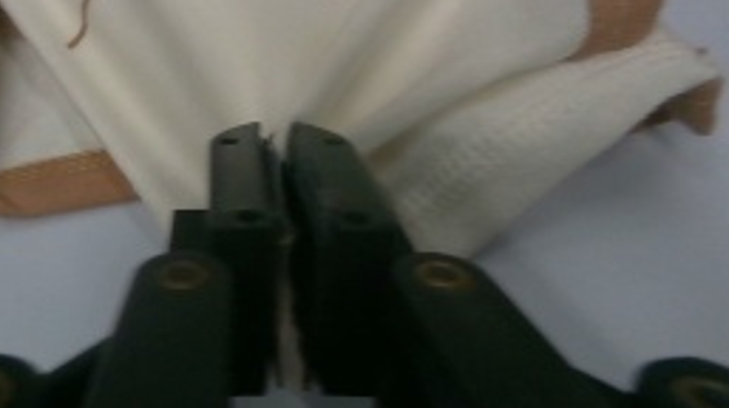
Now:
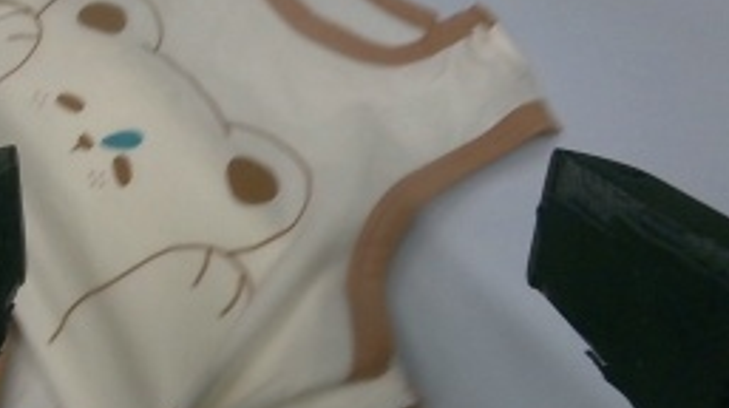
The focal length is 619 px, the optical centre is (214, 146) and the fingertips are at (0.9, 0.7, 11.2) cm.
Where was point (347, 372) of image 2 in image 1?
[579, 40]
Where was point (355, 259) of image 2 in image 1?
out of view
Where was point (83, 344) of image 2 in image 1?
[120, 45]
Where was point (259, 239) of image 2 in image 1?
out of view
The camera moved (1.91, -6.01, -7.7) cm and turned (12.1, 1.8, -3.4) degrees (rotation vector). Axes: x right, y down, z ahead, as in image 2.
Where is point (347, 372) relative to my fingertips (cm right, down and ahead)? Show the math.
Same point in image 1: (579, 40)
Lens distortion: small
Corrected for the turn = (579, 40) rotated by (-12.1, -1.8, 3.4) degrees = (551, 193)
Disparity in x = 551 − 347 = 204 px
Pixels from centre = 551 − 214 = 337 px
Depth = (focal length × move right − pixels from centre × move ahead) / disparity = (619 × 1.91 − 337 × (-7.7)) / 204 = (1182.29 − (-2594.9)) / 204 = 3777.19 / 204 = 18.5 cm
Right of the camera = (x − centre x) × depth / focal length = (347 − 214) × 18.5 / 619 = 4.0 cm
Down from the camera = (y − centre y) × depth / focal length = (372 − 146) × 18.5 / 619 = 6.8 cm
Offset = (right, down, depth) − fingertips = (4.0, 6.8, 18.5) − (0.9, 0.7, 11.2) = (3.1, 6.1, 7.3) cm
Would closing now pinch that exact spot? no
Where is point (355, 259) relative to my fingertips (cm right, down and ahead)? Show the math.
Same point in image 1: out of view, so can't triangulate
Depth ≈ 20.7 cm
Right of the camera = (x − centre x) × depth / focal length = (355 − 214) × 20.7 / 619 = 4.7 cm
Down from the camera = (y − centre y) × depth / focal length = (259 − 146) × 20.7 / 619 = 3.8 cm
Offset = (right, down, depth) − fingertips = (4.7, 3.8, 20.7) − (0.9, 0.7, 11.2) = (3.8, 3.1, 9.5) cm
Would closing now pinch that exact spot? no
